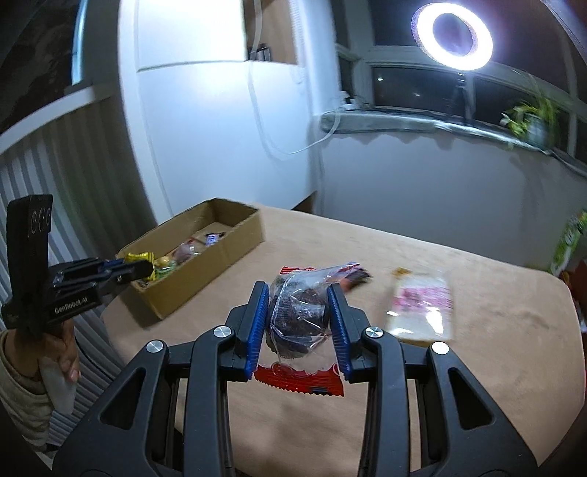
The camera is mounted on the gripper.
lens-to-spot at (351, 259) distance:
0.365 m
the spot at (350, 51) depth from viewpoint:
0.984 m
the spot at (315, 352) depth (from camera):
0.089 m
